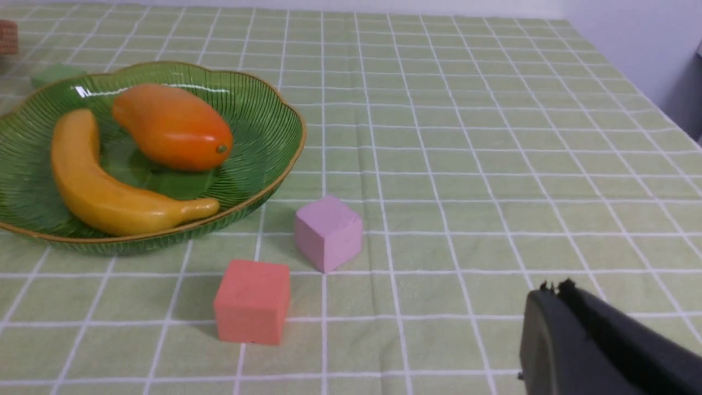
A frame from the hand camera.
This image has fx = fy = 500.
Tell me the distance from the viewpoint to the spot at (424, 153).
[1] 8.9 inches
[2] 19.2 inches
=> [2] 19.2 inches
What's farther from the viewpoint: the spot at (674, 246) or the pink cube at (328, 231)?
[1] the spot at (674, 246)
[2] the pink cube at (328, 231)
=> [1] the spot at (674, 246)
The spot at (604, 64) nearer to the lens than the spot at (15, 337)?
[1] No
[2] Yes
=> [1] No
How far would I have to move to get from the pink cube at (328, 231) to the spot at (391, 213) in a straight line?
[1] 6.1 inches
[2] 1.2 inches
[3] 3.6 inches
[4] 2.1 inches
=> [3] 3.6 inches
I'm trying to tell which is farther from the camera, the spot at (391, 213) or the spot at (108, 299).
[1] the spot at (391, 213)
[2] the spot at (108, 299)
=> [1] the spot at (391, 213)
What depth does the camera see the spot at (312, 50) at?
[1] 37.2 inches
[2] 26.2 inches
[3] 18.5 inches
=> [2] 26.2 inches
